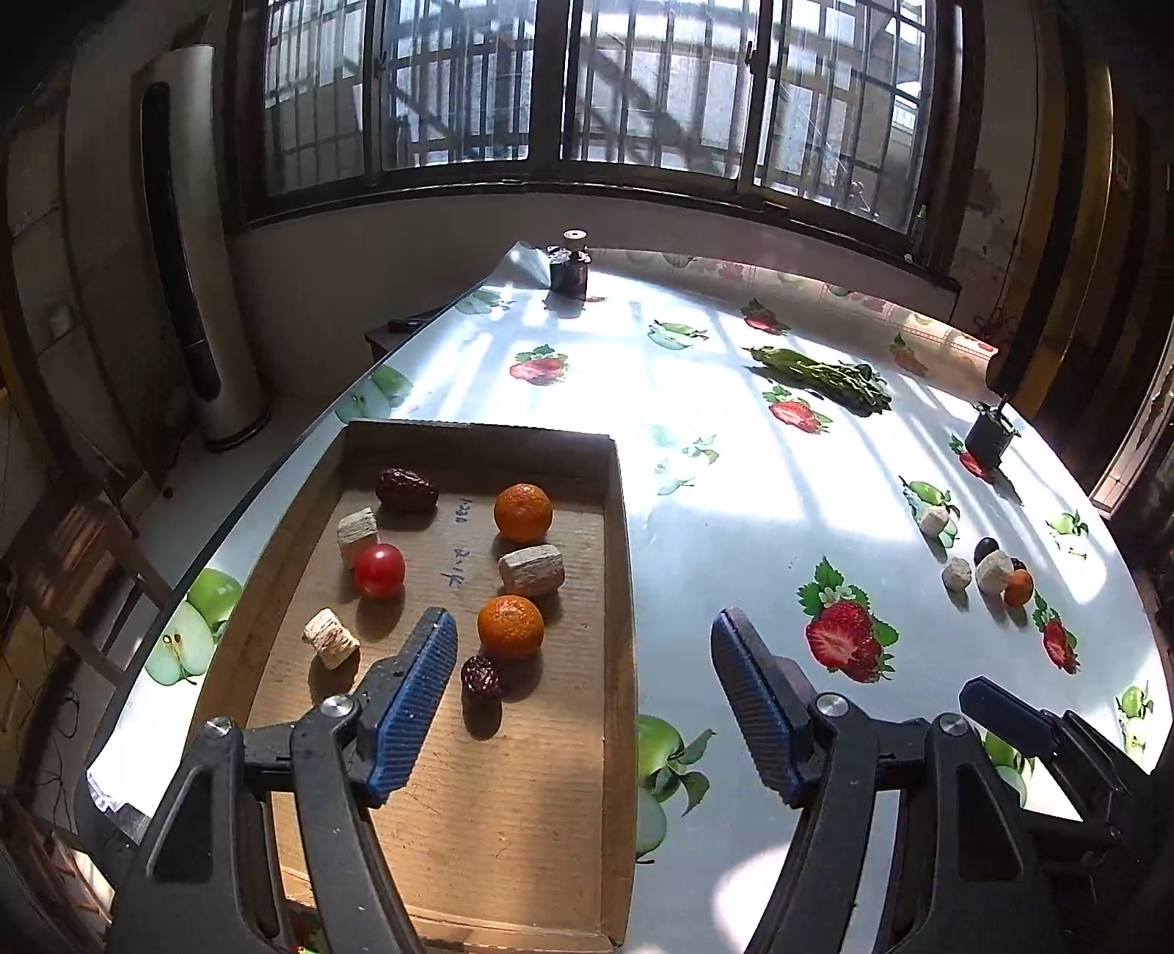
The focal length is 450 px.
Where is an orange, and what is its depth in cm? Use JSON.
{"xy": [511, 627], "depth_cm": 20.7}
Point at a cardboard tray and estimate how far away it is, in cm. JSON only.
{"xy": [507, 839], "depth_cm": 15.3}
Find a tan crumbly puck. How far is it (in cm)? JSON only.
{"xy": [332, 641], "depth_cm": 19.0}
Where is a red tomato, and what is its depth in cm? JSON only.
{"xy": [381, 568], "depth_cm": 22.5}
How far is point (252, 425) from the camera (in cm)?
153.5
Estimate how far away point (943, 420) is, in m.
0.46
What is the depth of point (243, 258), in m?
1.26
